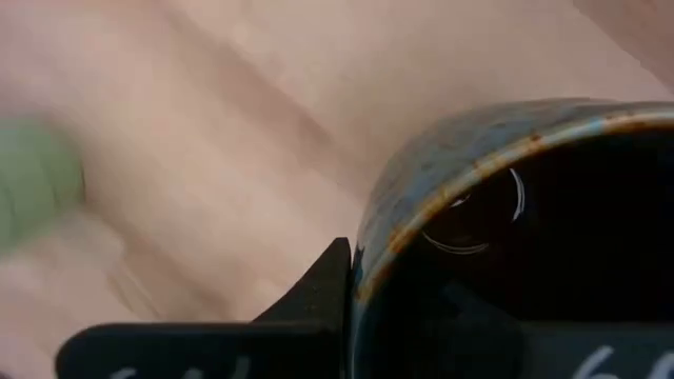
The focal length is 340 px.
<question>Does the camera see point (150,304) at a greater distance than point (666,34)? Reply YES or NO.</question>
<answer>YES</answer>
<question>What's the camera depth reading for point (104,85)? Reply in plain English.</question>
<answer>Measured from the camera, point (104,85) is 7.3 inches away.</answer>
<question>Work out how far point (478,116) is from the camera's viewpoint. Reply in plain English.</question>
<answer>From the viewpoint of this photo, point (478,116) is 5.8 inches away.</answer>
